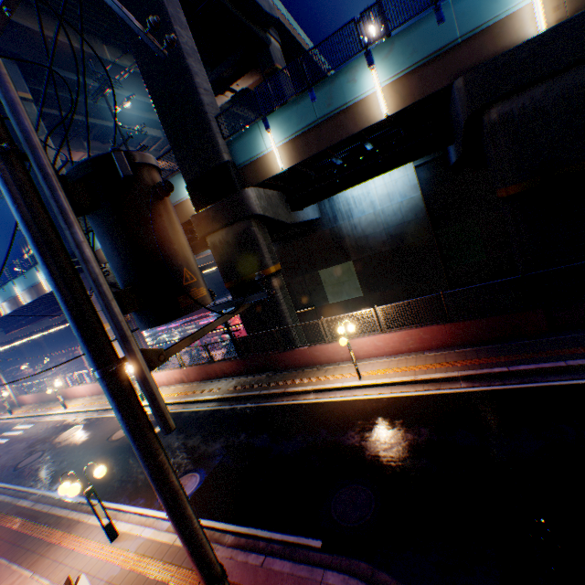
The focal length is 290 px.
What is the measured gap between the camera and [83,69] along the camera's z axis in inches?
174

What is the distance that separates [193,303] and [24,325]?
1891 inches

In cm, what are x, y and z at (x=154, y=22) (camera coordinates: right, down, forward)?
(-182, -357, 387)

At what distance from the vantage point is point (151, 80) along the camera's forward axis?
591 inches

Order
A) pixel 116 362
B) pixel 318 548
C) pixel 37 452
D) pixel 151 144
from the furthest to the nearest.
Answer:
pixel 151 144
pixel 37 452
pixel 318 548
pixel 116 362

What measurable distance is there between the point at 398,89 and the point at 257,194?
7656 mm

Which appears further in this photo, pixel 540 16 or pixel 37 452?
pixel 37 452

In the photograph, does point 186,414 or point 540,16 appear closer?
point 540,16

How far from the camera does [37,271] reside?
2594 cm

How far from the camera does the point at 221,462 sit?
393 inches

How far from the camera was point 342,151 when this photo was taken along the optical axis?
49.9 ft

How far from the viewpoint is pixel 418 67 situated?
11.1 metres

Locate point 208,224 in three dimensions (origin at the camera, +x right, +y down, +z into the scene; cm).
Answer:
(-459, -374, 1605)

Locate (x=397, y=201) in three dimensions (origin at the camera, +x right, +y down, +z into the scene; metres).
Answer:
(7.42, -6.45, 20.73)

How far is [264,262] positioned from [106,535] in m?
11.8

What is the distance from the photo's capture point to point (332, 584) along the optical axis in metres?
5.23

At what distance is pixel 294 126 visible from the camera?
1349cm

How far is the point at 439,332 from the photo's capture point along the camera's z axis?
37.3ft

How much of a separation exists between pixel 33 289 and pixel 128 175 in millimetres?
33365

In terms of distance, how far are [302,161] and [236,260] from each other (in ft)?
20.2

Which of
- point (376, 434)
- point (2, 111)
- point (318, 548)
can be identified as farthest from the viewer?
point (2, 111)

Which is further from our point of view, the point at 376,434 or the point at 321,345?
the point at 321,345

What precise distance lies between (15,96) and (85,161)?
1.81 feet
